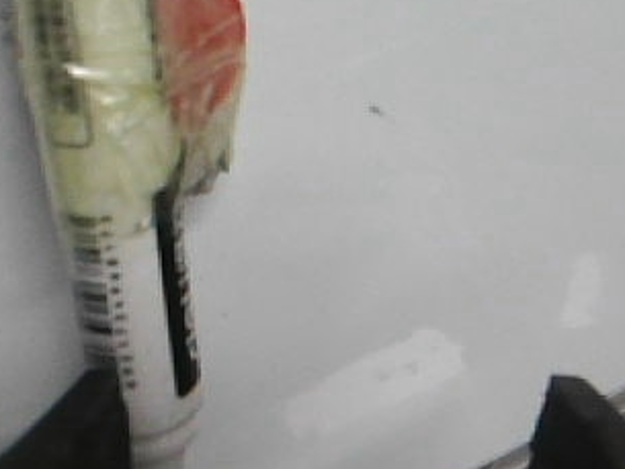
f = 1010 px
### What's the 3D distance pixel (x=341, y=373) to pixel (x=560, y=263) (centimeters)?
4.3 cm

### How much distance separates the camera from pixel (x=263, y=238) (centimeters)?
15.5 cm

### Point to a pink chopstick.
I can't spot any pink chopstick.

